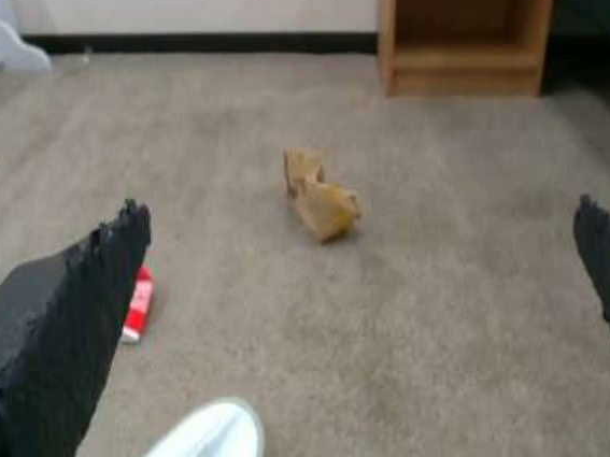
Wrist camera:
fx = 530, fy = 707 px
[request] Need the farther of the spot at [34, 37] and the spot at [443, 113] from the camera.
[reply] the spot at [34, 37]
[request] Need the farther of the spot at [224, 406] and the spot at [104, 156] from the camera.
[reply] the spot at [104, 156]
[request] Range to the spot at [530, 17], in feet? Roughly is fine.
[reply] approx. 4 feet
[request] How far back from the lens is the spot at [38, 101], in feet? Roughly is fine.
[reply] approx. 4 feet
